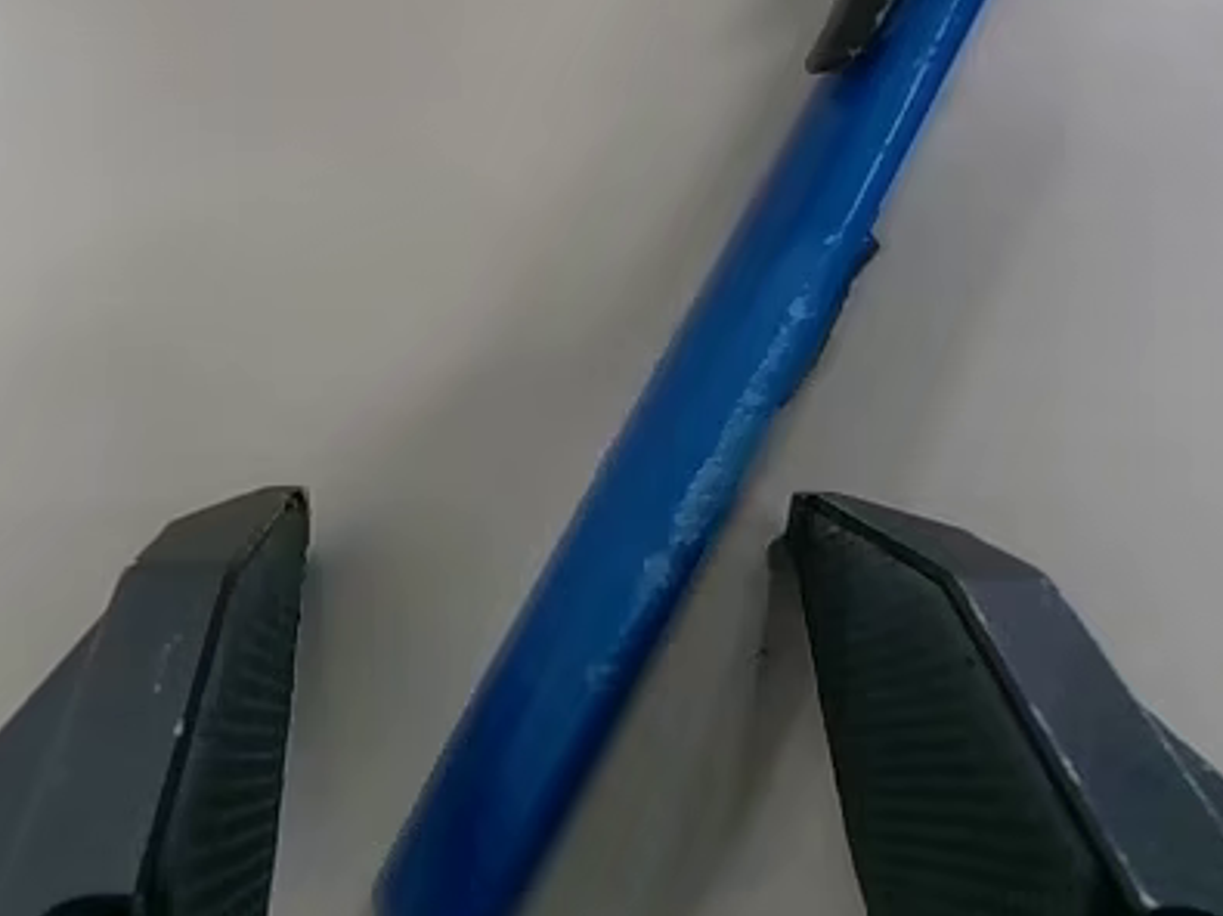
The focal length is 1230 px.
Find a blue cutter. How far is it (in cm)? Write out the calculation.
Location: (719, 400)
Endpoints: (658, 365), (768, 423)
Size in the image = √((768 − 658)² + (423 − 365)²) = 124 px
Actual size ≈ 1.1 cm
Distance from the camera = focal length × actual size / size in the image = 1230 × 1.1 / 124 = 10.9 cm
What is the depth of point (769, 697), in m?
0.10
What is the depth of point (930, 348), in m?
0.12
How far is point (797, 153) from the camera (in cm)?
11.4
